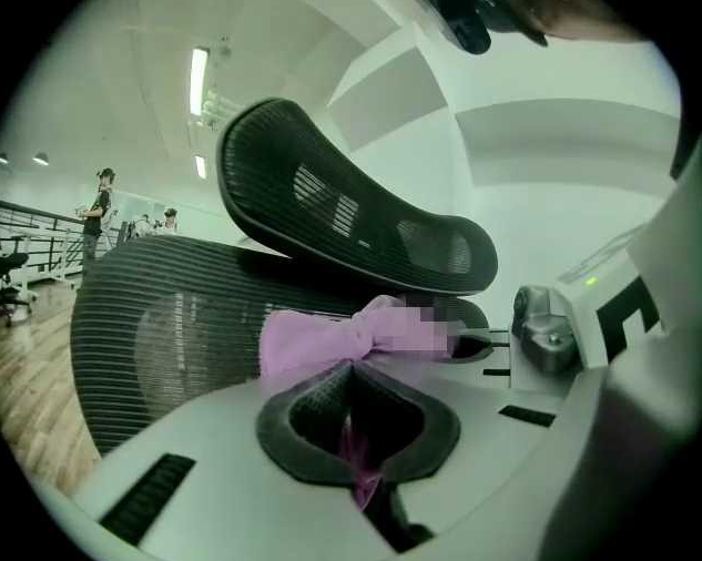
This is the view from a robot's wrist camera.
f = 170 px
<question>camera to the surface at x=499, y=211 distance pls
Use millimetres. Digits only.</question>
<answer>355</answer>
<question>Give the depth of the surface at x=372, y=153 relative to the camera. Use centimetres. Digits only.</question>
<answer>49.7</answer>
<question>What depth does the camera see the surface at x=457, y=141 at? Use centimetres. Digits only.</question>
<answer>30.1</answer>
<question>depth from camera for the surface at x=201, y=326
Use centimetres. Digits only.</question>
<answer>8.6</answer>
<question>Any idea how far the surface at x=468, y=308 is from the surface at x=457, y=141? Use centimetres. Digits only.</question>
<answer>40.9</answer>
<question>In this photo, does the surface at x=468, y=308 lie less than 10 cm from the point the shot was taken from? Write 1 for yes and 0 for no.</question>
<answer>0</answer>
